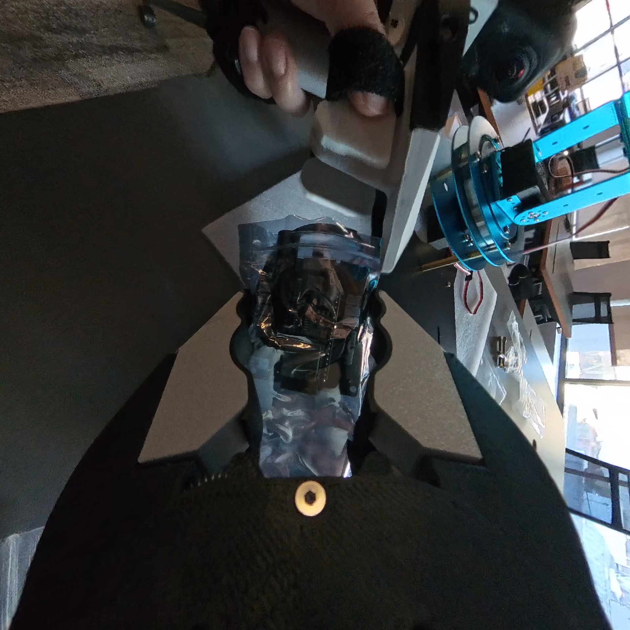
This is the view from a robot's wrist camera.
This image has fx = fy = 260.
**Question:** Tell me which of pixel (505,592) and pixel (138,236) sits nearer to the lens.
**Answer:** pixel (505,592)

**Question:** In this picture, how far from the camera is pixel (66,7), in metres?
**Answer:** 0.998

**Question:** which one is more distant pixel (5,99) or pixel (152,314)
**Answer:** pixel (5,99)

**Question:** Estimate the distance from the camera to pixel (259,328). (in metres)
**Answer:** 0.125

**Question:** Camera-to-pixel (570,499) range, in metres?
**Answer:** 1.805

